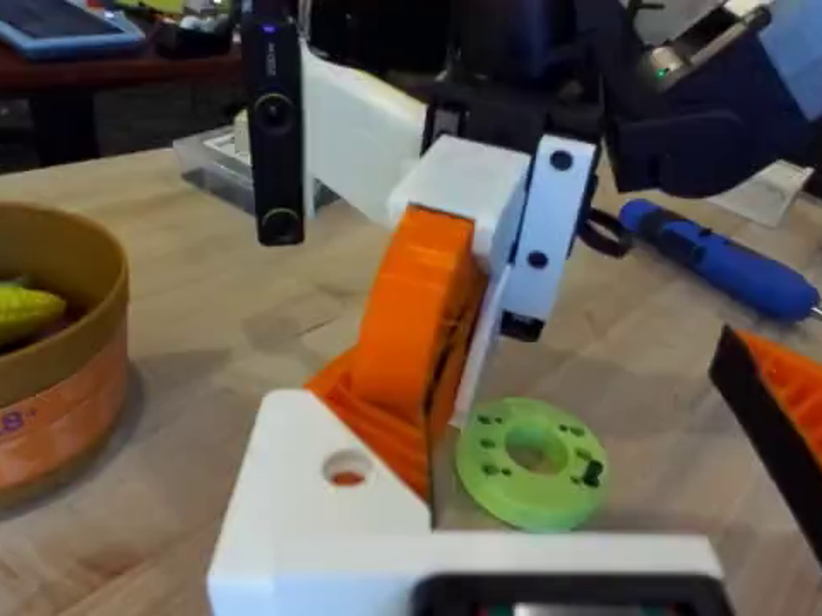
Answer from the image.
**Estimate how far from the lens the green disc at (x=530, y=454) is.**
Estimated at 36.6 cm.

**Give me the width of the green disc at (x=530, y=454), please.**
Close to 8.2 cm.

